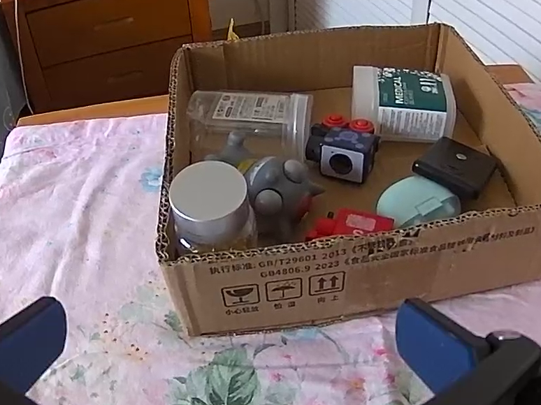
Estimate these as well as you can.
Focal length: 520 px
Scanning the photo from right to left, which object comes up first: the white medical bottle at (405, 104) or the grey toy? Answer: the white medical bottle
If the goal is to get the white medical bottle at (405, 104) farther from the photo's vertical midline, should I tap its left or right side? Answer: left
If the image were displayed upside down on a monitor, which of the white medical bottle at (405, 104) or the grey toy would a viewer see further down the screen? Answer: the white medical bottle
